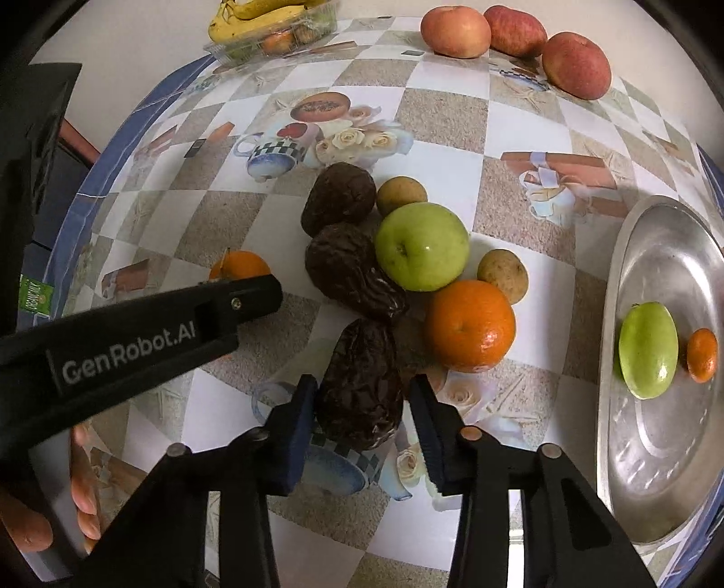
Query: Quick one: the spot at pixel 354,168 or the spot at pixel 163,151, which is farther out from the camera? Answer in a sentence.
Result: The spot at pixel 163,151 is further away.
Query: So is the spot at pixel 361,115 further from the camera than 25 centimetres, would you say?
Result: No.
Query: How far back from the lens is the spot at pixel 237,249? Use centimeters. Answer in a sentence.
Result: The spot at pixel 237,249 sits about 16 centimetres away.
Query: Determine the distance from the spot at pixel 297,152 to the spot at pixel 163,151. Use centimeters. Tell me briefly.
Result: Just about 21 centimetres.
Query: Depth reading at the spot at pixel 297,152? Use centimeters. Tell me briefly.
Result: 17 centimetres, roughly.
